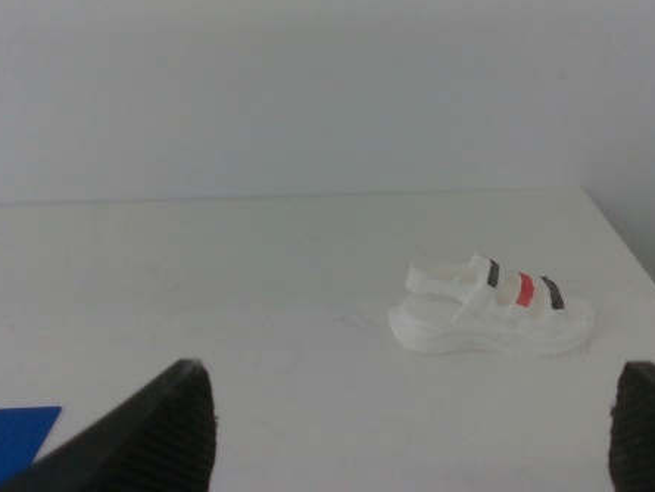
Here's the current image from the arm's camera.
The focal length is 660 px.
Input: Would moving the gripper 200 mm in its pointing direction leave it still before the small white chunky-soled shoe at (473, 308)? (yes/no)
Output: yes
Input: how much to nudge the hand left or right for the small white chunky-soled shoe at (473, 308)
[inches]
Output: right: 2.0
